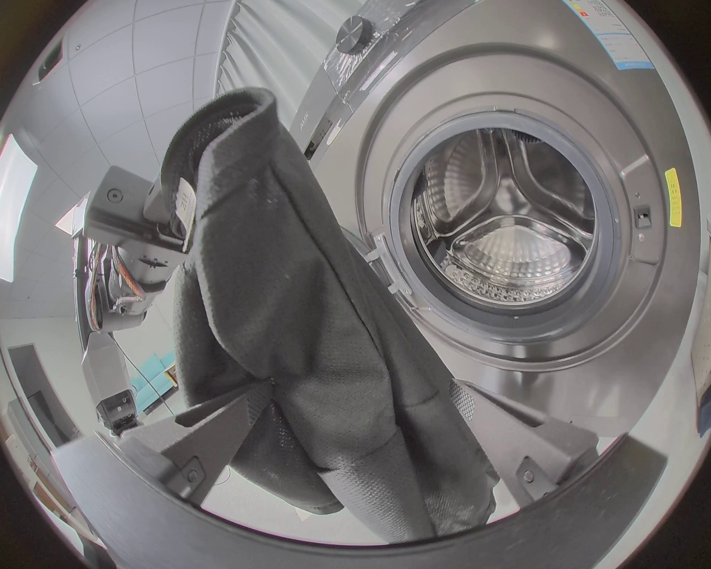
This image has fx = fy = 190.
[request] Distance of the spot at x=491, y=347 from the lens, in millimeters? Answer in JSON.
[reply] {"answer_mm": 294}
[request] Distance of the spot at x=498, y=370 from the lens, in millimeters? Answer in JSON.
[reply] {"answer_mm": 298}
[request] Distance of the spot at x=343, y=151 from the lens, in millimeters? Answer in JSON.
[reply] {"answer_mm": 291}
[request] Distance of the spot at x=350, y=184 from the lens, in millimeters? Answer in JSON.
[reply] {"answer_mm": 330}
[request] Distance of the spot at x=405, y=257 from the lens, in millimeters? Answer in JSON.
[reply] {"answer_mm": 342}
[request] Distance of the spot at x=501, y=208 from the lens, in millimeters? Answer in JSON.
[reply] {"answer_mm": 398}
